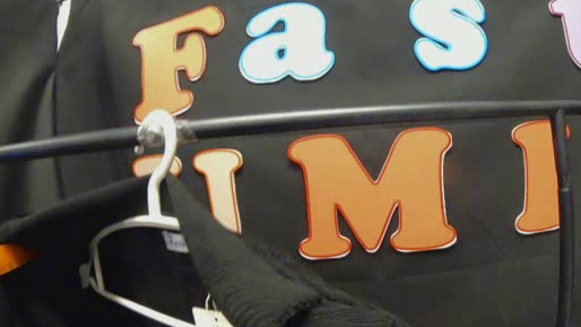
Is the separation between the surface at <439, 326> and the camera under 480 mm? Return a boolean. False
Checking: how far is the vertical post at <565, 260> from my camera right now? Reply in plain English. The vertical post at <565, 260> is at a depth of 321 mm.
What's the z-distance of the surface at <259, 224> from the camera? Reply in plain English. The surface at <259, 224> has a depth from the camera of 854 mm.
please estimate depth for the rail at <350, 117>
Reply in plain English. The range from the camera to the rail at <350, 117> is 317 mm.
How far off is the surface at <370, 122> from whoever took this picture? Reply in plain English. From where the picture was taken, the surface at <370, 122> is about 318 mm away.
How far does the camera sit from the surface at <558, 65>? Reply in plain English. Looking through the camera, the surface at <558, 65> is about 753 mm away.
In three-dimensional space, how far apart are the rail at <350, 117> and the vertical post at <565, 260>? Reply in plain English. distance from the rail at <350, 117> to the vertical post at <565, 260> is roughly 324 mm
